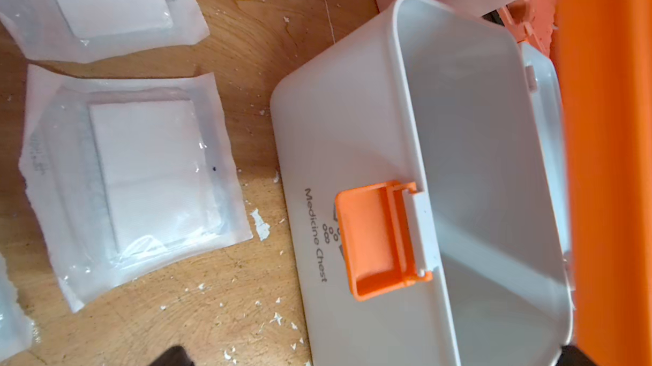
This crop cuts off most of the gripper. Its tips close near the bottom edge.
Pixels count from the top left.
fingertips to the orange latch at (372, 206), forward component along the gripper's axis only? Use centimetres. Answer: ~7.4 centimetres
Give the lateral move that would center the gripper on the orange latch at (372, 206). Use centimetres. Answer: 0.2 centimetres left
